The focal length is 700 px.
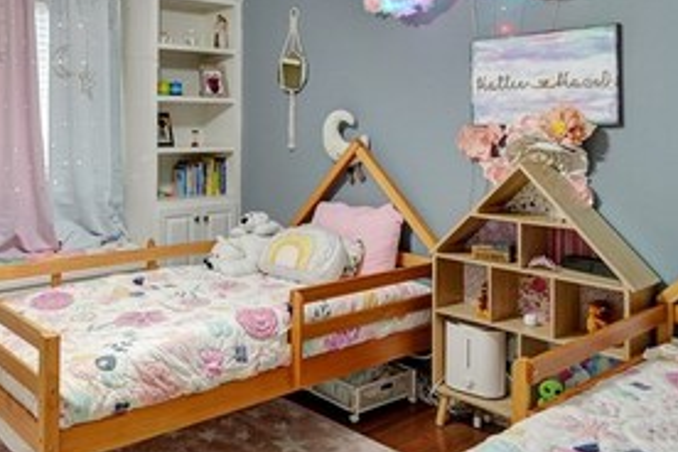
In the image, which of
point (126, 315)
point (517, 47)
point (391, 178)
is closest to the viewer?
point (126, 315)

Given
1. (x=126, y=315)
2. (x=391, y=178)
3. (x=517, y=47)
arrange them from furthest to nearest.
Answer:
(x=391, y=178) > (x=517, y=47) > (x=126, y=315)

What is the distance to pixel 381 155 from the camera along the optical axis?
13.2 feet

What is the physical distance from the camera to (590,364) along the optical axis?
3300mm

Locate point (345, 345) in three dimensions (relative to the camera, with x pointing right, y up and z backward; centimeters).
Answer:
(0, -54, -324)

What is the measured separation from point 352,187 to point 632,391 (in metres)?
2.12

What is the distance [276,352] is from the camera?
9.57ft

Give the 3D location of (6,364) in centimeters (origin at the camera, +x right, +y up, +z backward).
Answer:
(-119, -49, -234)

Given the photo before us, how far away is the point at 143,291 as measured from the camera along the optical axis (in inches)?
129

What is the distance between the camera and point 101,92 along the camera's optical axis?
423 centimetres

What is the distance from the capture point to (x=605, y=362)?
3.23 meters

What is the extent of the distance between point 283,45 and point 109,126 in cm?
124

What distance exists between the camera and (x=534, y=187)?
10.9ft

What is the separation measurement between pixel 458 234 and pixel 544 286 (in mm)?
435

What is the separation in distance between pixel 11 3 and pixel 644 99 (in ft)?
10.8

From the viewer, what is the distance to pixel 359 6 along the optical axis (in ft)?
13.2

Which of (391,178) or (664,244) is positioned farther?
(391,178)

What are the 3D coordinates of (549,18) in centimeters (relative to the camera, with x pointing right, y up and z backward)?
(92, 95, -333)

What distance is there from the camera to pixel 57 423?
2160mm

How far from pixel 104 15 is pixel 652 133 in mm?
3122

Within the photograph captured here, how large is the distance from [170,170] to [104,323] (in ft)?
6.96

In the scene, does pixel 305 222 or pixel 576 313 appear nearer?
pixel 576 313

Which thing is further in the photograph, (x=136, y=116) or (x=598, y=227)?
(x=136, y=116)
